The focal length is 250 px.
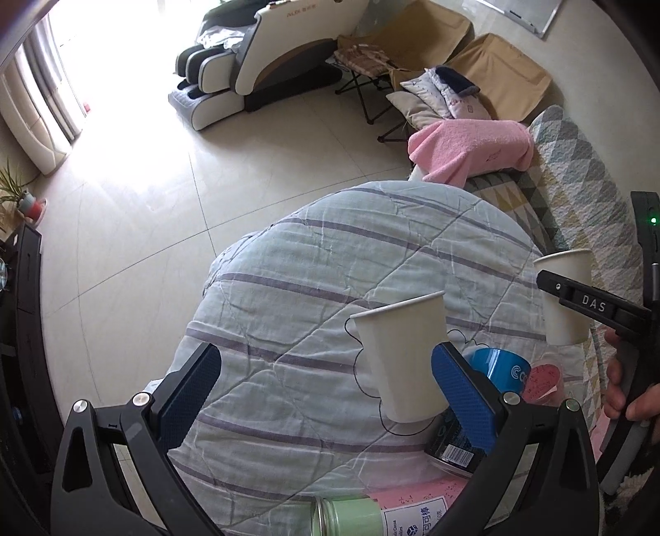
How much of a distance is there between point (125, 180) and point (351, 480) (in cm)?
159.3

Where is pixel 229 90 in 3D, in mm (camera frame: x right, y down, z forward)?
(-521, -1004, 1078)

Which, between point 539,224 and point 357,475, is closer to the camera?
point 357,475

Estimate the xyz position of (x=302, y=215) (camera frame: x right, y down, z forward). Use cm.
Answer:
(-2.1, -5.5, 24.9)

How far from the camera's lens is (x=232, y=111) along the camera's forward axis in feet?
4.013

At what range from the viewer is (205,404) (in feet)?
0.559

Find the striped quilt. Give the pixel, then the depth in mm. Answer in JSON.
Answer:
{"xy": [289, 289], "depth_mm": 215}

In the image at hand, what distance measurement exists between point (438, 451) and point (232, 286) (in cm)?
22.6

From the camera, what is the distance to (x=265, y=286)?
213mm

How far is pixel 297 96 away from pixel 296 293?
1.690m

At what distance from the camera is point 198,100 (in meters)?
1.032

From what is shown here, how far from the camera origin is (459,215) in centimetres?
27.1

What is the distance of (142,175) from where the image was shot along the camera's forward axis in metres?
1.058

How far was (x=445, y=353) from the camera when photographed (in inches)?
3.80

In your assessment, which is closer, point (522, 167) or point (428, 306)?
point (428, 306)

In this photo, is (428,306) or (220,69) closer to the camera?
(428,306)

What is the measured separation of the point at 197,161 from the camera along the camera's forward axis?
44.23 inches

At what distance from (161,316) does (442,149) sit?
1166mm
